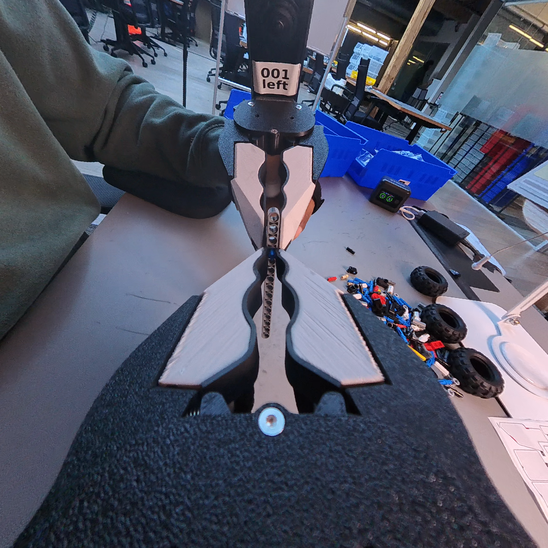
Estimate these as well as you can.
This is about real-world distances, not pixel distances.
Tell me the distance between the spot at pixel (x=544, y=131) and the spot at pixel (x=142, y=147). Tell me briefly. Straight line: 519.7cm.
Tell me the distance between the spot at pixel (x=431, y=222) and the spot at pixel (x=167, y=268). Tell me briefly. Straight line: 59.5cm.
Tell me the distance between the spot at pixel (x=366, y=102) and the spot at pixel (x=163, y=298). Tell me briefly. Straight line: 447.8cm.
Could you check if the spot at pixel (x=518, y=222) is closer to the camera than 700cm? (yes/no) Yes
